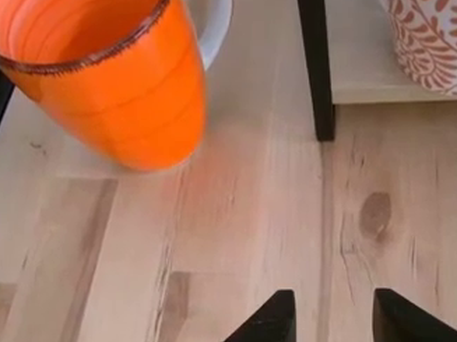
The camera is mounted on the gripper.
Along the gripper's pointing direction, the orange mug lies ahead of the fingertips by 6.5 inches.
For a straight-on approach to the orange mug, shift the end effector 4.7 inches to the left and 2.7 inches up.
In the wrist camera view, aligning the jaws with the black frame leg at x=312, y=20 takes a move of 0.2 inches to the left and 2.8 inches up.
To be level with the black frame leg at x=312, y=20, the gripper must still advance 3.6 inches.
